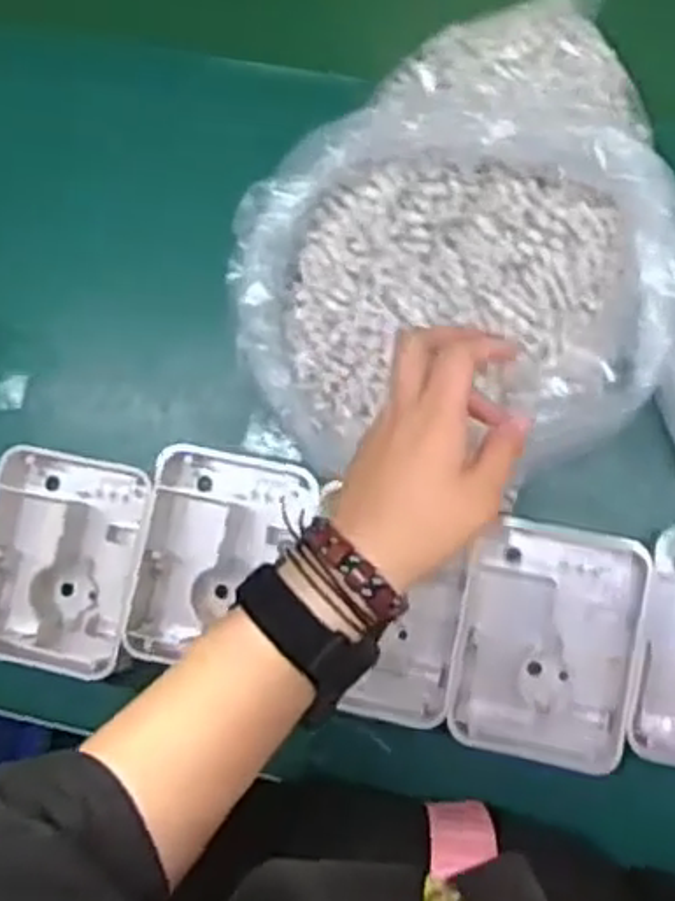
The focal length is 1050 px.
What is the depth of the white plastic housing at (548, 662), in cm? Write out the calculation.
Edge pixels: (569, 527), (528, 759)
Physical span ≈ 13.8 cm
Span in pixels = √((569 - 528)² + (759 - 527)²) = 236 px
Depth = focal length × physical span / span in pixels = 1050 × 13.8 / 236 = 61.4 cm
